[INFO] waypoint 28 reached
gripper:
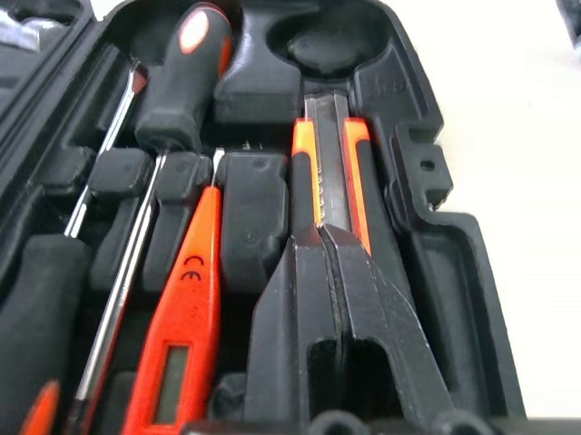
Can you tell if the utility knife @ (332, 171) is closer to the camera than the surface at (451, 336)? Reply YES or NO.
NO
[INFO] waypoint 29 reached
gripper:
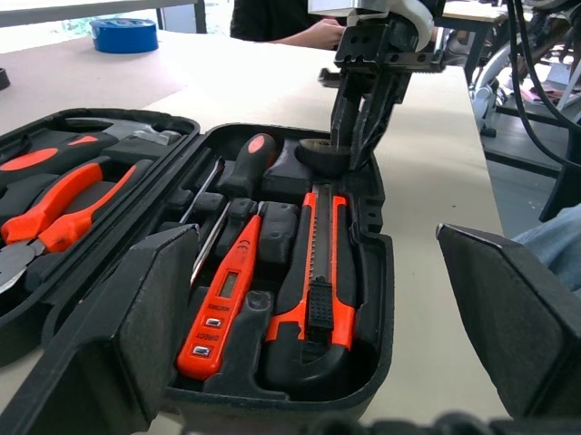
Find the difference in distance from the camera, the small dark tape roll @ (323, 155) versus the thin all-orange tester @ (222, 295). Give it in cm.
The difference in camera distance, the small dark tape roll @ (323, 155) minus the thin all-orange tester @ (222, 295), is 10.3 cm.
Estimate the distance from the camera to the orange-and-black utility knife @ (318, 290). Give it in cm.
The distance from the camera to the orange-and-black utility knife @ (318, 290) is 17.2 cm.
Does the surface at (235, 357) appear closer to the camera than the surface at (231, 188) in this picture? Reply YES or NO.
YES
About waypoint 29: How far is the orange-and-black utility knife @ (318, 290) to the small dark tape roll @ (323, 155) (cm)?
From the orange-and-black utility knife @ (318, 290) to the small dark tape roll @ (323, 155) it is 12.7 cm.
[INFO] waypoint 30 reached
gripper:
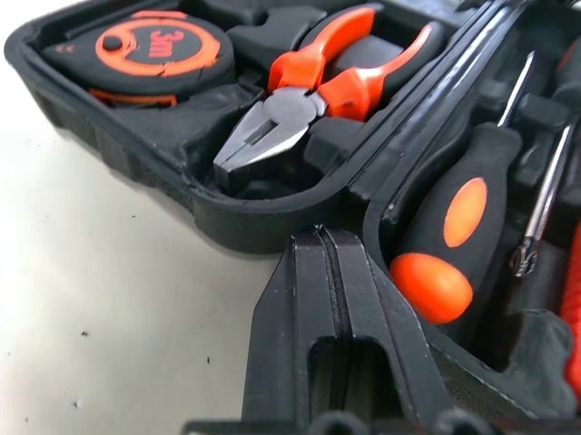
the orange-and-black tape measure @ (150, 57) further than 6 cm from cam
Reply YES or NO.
YES
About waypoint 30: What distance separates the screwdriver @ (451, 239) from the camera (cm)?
Looking through the camera, the screwdriver @ (451, 239) is about 9.4 cm away.
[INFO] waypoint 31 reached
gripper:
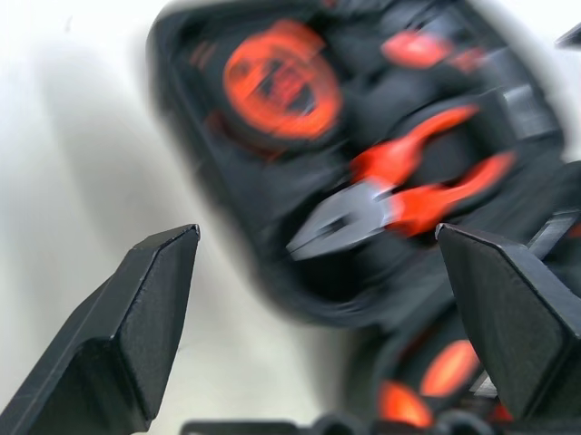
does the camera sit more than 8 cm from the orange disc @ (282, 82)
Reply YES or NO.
YES
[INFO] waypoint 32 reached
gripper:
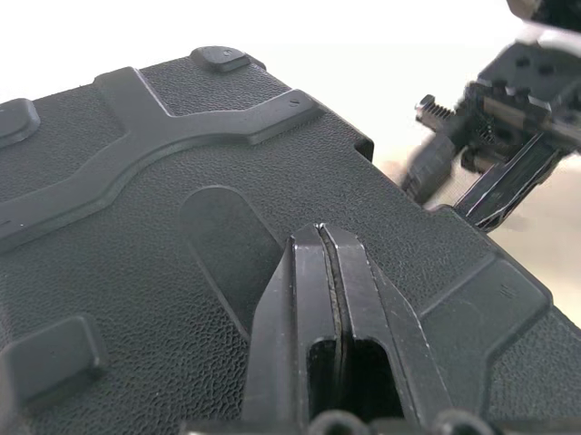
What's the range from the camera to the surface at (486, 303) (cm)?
Relative to the camera, the surface at (486, 303) sits at a depth of 10.9 cm.
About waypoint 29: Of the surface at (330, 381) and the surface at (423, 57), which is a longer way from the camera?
Between the surface at (330, 381) and the surface at (423, 57), the object deeper in the scene is the surface at (423, 57).
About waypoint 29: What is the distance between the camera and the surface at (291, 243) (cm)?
The surface at (291, 243) is at a depth of 20.5 cm.
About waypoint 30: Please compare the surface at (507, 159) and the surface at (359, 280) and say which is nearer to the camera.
Measured from the camera, the closer of the surface at (507, 159) and the surface at (359, 280) is the surface at (359, 280).
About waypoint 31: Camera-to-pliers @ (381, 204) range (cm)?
The camera is separated from the pliers @ (381, 204) by 13.9 cm.
